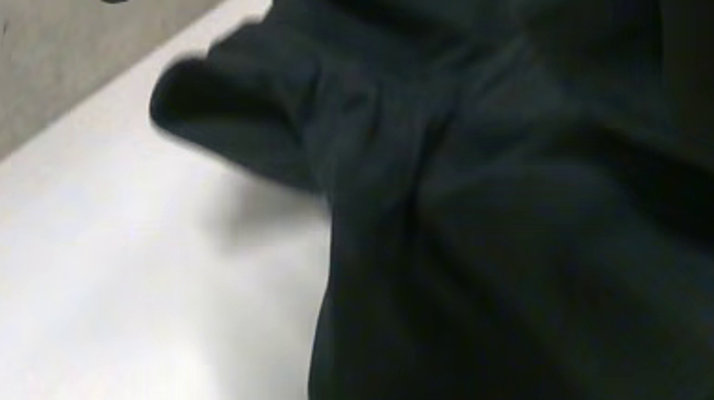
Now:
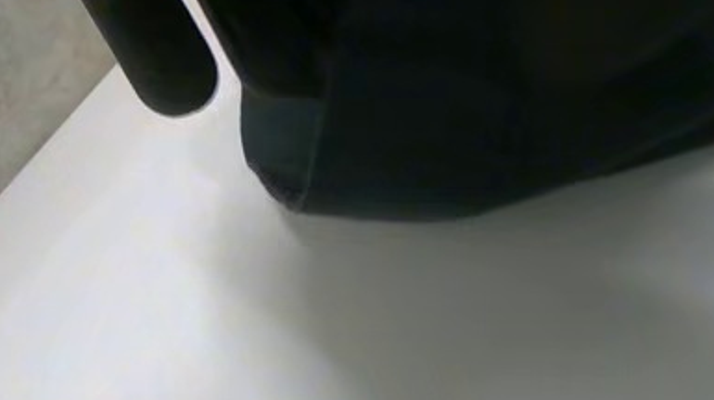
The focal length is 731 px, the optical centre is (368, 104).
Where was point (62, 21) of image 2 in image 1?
[138, 7]
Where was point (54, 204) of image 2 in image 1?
[105, 127]
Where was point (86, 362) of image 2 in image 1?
[102, 211]
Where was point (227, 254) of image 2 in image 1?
[180, 177]
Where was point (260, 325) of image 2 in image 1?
[181, 209]
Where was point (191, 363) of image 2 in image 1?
[148, 219]
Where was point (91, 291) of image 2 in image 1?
[113, 179]
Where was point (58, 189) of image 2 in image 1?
[109, 118]
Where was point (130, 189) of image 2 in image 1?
[148, 131]
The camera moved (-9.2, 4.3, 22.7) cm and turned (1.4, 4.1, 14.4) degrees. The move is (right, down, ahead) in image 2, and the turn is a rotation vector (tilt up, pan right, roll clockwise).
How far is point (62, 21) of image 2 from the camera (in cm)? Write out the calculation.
Match in image 1: (138, 7)
Lens distortion: small
With the camera's turn undone = (138, 7) rotated by (-1.4, -4.1, -14.4) degrees = (65, 91)
Shift in y = 91 - 21 = 70 px
Pixels from centre = 91 - 104 = -13 px
Depth = (focal length * move down - pixels from centre * move ahead) / shift = (731 * 4.3 - (-13) * 22.7) / 70 = (3143.3 - (-295.1)) / 70 = 3438.4 / 70 = 49.1 cm
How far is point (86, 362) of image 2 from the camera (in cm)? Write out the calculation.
Match in image 1: (102, 211)
Lens distortion: small
With the camera's turn undone = (102, 211) rotated by (-1.4, -4.1, -14.4) degrees = (79, 304)
Shift in y = 304 - 362 = -58 px
Pixels from centre = 304 - 104 = 200 px
Depth = (focal length * move down - pixels from centre * move ahead) / shift = (731 * 4.3 - 200 * 22.7) / (-58) = (3143.3 - 4540) / (-58) = -1396.7 / (-58) = 24.1 cm
